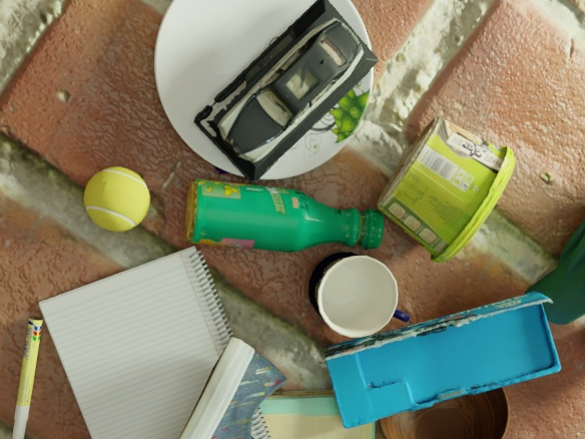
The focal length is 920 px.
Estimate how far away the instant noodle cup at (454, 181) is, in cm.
98.7
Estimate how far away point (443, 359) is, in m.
0.918
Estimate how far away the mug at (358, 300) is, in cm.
100.4
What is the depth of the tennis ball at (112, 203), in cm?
93.7
